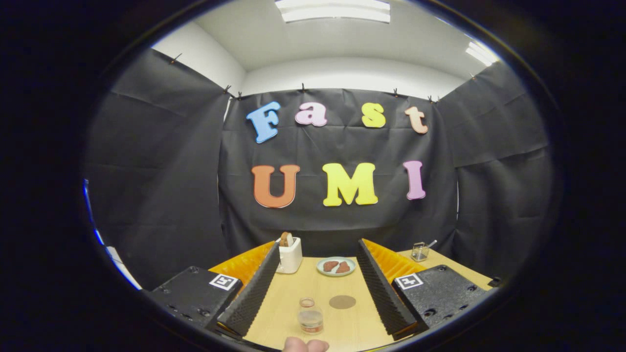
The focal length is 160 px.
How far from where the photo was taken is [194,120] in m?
0.78

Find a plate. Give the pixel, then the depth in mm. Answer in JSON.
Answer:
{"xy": [335, 267], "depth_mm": 706}

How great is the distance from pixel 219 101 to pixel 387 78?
1.83 meters

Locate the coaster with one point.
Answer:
[342, 302]

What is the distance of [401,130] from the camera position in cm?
104.3

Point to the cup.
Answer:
[310, 315]

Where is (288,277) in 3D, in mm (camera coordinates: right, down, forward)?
(-133, 506, 612)

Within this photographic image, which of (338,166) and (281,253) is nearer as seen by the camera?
(281,253)

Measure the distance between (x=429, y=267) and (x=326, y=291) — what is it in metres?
0.53

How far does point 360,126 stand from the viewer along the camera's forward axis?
1.07 m

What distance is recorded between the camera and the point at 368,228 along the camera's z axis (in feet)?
3.02

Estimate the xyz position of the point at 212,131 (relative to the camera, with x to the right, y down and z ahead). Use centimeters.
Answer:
(-77.0, -43.1, 93.6)

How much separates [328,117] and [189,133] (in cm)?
100.3

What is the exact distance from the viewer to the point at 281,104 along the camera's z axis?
1135 millimetres

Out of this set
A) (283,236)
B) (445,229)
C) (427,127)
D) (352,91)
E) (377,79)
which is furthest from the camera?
(377,79)

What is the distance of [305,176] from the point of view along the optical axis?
3.282 feet

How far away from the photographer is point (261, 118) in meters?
1.11

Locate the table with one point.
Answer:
(283, 303)

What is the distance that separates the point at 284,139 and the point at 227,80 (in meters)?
1.56

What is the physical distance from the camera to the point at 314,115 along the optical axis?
43.39 inches

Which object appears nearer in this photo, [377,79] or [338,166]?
[338,166]
